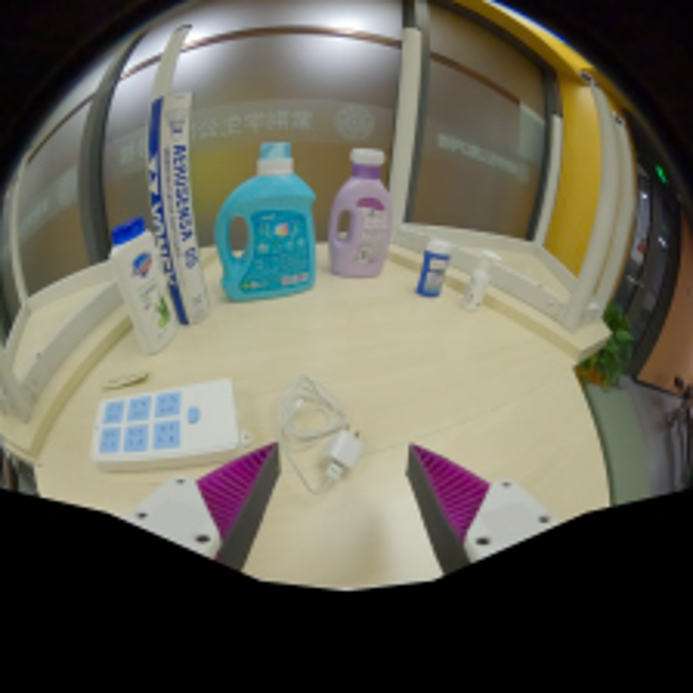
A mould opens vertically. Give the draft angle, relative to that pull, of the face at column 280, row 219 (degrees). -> 5°
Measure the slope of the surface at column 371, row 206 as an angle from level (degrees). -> 82°
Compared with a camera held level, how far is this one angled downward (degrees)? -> 41°
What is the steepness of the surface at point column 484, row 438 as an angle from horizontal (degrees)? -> 0°
